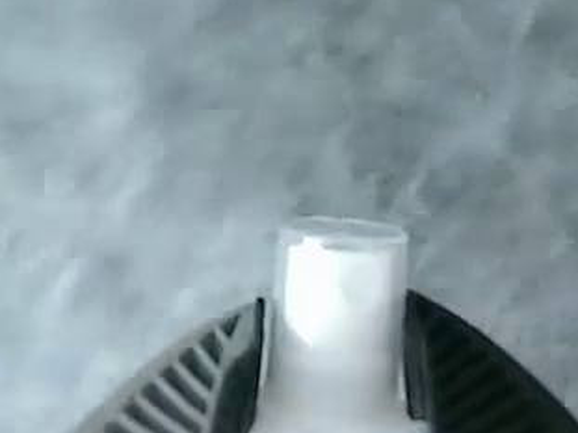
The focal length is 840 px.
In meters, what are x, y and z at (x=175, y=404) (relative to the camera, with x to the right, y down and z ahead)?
(-0.014, 0.024, 0.107)

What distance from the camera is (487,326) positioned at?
13.8 centimetres

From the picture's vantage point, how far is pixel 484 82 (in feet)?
0.422

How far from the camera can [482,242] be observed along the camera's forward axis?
0.134 meters

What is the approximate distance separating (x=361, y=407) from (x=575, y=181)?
4.9 centimetres

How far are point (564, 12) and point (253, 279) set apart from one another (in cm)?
6.6

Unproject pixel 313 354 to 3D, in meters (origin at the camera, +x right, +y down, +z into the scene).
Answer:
(0.004, 0.020, 0.123)

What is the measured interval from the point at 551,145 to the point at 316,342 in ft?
0.158

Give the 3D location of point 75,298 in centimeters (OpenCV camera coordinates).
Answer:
(-3.6, 1.4, 14.7)

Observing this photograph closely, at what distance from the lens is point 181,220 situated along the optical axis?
0.141 meters

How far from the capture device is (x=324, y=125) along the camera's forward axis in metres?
0.134

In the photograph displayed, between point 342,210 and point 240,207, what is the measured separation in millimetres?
17

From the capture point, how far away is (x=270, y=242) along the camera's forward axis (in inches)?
5.50

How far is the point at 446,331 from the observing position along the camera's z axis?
0.120 meters

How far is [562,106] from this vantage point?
0.128 m

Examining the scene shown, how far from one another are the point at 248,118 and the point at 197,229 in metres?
0.021

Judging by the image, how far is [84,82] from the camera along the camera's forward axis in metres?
0.138
